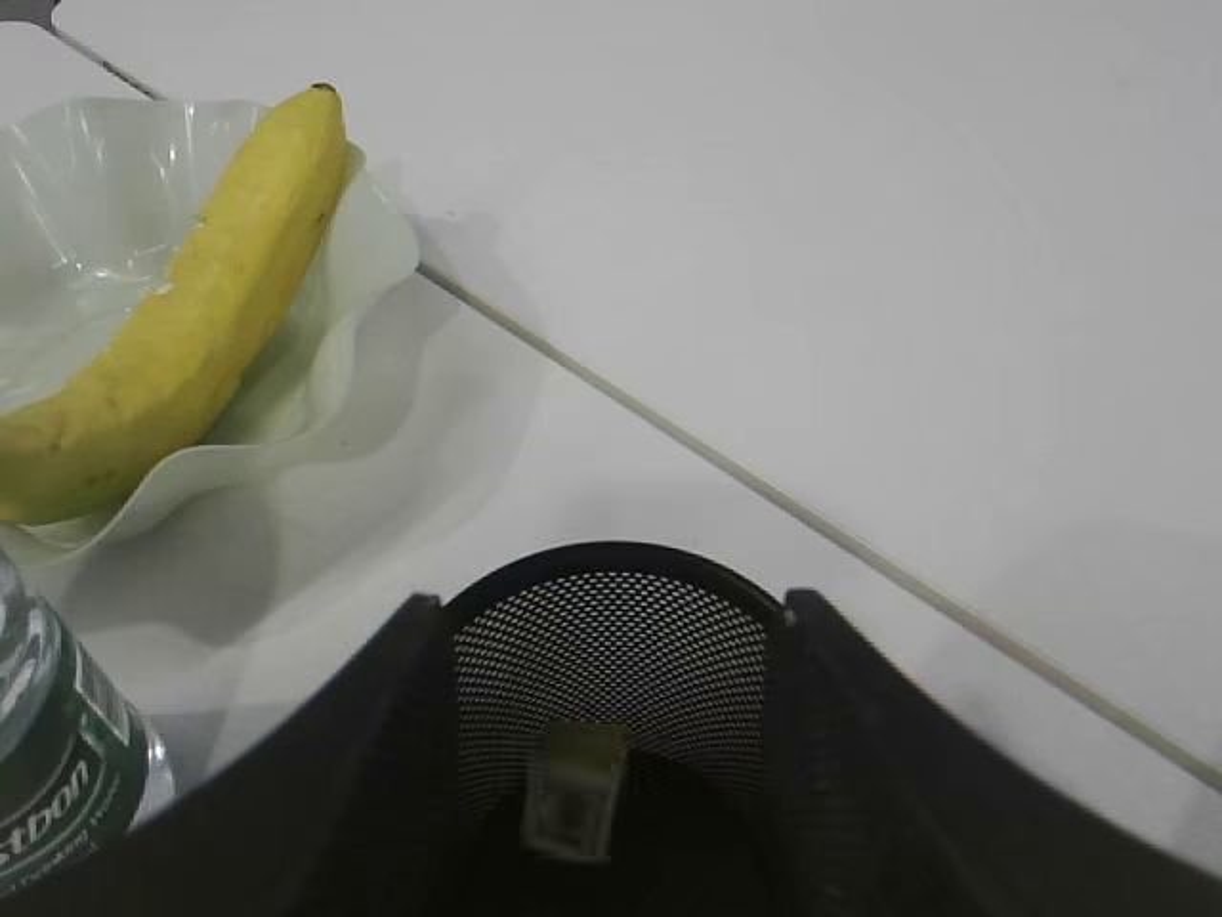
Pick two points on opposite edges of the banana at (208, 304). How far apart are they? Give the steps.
Physical span ≈ 17.3 cm
Edge pixels: (18, 521), (346, 148)
Span in the image = √((346 - 18)² + (521 - 148)²) = 497 px
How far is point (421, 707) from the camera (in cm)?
9.8
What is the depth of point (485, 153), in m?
0.458
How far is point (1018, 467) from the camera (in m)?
0.325
